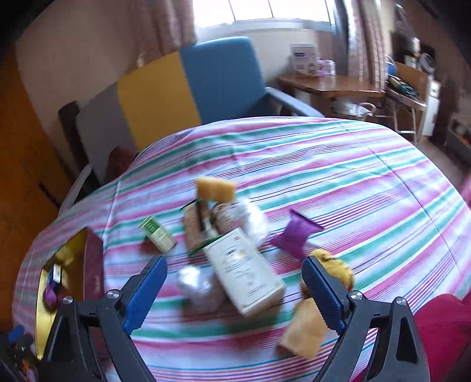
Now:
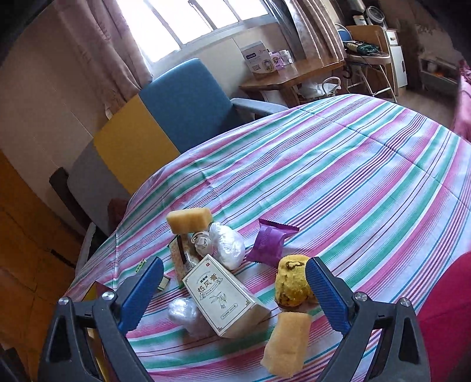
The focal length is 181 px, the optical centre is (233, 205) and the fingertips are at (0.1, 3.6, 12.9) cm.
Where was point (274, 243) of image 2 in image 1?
[303, 235]
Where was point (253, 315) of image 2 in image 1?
[274, 297]
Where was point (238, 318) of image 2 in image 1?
[265, 298]
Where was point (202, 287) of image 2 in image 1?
[227, 261]
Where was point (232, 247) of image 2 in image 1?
[260, 227]
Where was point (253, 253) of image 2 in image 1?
[279, 238]
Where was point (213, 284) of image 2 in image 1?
[241, 259]
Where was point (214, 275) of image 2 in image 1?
[242, 250]
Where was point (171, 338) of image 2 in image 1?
[166, 306]
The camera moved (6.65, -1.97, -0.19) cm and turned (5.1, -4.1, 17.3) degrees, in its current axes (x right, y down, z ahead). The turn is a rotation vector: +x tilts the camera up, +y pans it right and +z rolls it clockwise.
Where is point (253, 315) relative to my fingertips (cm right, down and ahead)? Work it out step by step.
Same point in image 1: (274, 297)
Lens distortion: too large to triangulate
Depth by eye ≈ 16.5 cm
Right of the camera ≈ 2.1 cm
Down from the camera ≈ 11.6 cm
Offset = (right, down, depth) - fingertips = (2.1, 11.6, 16.5) - (0.1, 3.6, 12.9) = (2.0, 8.0, 3.6) cm
If I closed now, would that point be between the fingertips? no
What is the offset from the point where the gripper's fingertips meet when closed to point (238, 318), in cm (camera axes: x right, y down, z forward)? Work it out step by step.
Same point in image 1: (265, 298)
Lens distortion: too large to triangulate
Depth by eye ≈ 15.2 cm
Right of the camera ≈ 0.4 cm
Down from the camera ≈ 11.1 cm
Offset = (right, down, depth) - fingertips = (0.4, 11.1, 15.2) - (0.1, 3.6, 12.9) = (0.3, 7.5, 2.3) cm
If I closed now, would that point be between the fingertips? no
